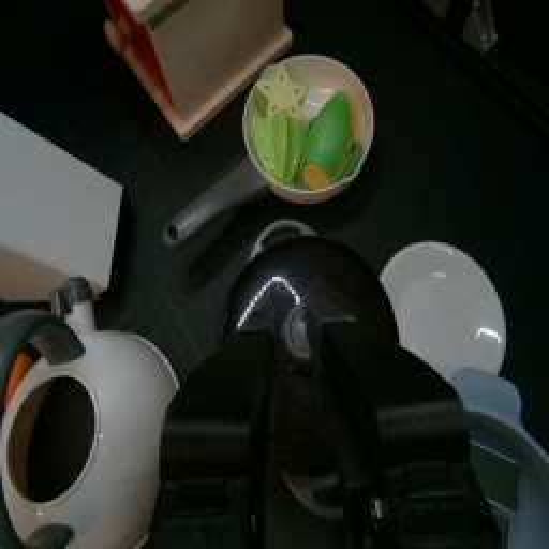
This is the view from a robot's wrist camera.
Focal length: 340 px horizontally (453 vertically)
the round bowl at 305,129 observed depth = 11.8 inches
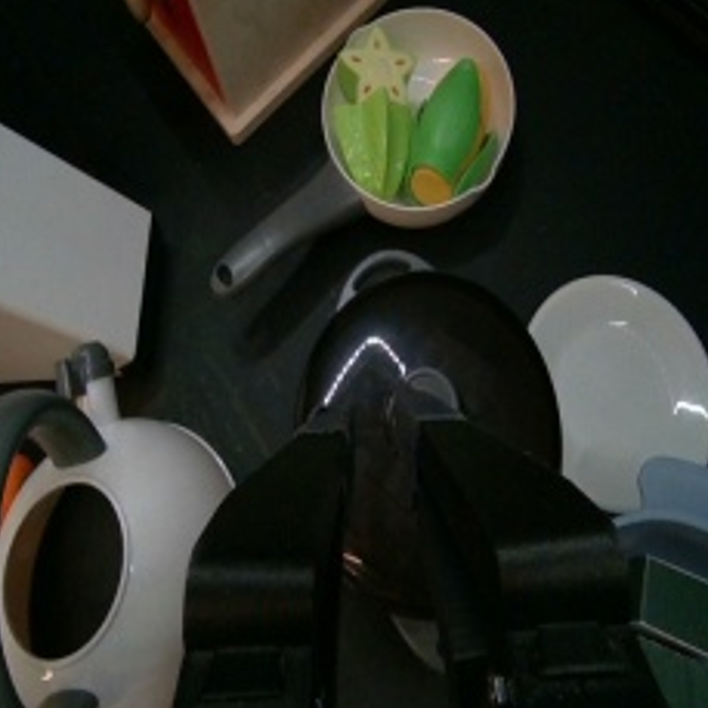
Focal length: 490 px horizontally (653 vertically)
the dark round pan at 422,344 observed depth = 8.7 inches
